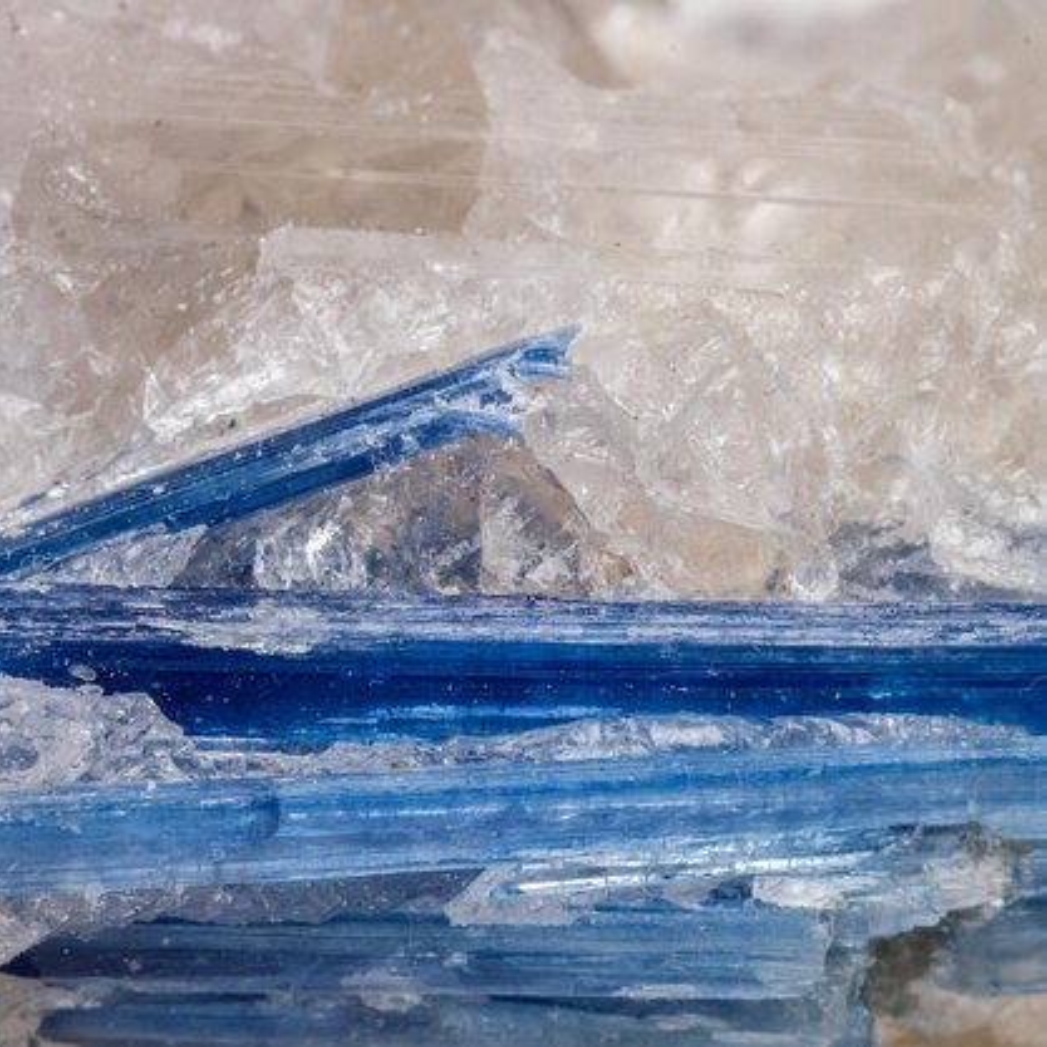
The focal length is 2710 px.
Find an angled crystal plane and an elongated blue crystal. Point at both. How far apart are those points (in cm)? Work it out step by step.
Angled crystal plane: at (282, 460), depth ≈ 7.9 cm
Elongated blue crystal: at (458, 960), depth ≈ 7.9 cm
Gap in the image plane ≈ 1.5 cm
Depth gap = 7.9 - 7.9 = 0.0 cm
Total distance = √(gap in the image plane² + depth gap²) = √(1.5² + 0.0²) = 1.5 cm
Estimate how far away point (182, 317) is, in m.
0.088
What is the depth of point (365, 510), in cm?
8.0
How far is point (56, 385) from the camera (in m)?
0.086
